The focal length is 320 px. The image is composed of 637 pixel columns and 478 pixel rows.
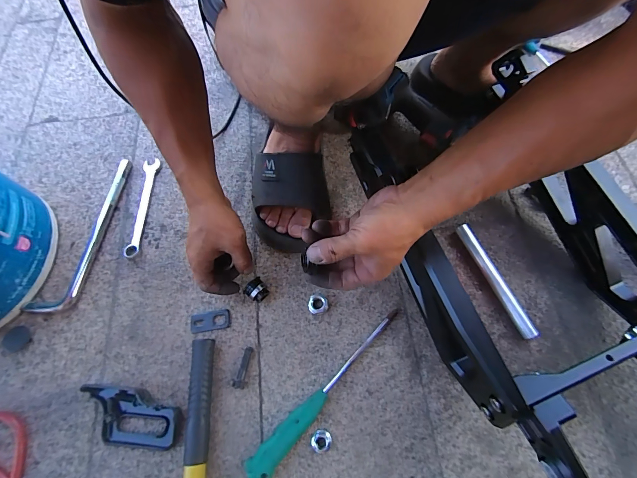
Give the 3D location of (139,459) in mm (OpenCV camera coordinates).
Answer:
(-207, 255, 392)

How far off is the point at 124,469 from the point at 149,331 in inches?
5.98

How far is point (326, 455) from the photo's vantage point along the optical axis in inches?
15.03

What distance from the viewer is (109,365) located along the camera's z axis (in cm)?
43.0

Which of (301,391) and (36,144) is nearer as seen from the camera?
(301,391)

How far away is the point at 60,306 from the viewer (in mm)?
463

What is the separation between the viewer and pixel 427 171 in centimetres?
28.9

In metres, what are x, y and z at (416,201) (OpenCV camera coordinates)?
(0.088, -0.033, 0.279)

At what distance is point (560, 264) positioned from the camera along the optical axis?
0.442m

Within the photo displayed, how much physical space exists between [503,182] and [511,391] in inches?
7.71

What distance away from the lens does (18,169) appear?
1.804 ft

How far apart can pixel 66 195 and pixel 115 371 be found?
0.298 meters

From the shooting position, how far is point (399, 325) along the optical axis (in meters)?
0.429

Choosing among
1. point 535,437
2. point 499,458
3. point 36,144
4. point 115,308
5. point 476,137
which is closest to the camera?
point 476,137

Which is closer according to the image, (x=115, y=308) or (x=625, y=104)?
(x=625, y=104)

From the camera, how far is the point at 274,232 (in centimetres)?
46.0

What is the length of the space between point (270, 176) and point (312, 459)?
0.356 m

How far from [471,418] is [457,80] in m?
0.483

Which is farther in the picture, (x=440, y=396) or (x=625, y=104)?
(x=440, y=396)

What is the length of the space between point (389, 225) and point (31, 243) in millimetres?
474

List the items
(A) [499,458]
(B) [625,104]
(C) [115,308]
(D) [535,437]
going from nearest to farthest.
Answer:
(B) [625,104]
(D) [535,437]
(A) [499,458]
(C) [115,308]

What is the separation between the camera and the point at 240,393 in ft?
1.351

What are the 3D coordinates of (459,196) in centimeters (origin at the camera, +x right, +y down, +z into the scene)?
(12.1, -3.7, 26.8)
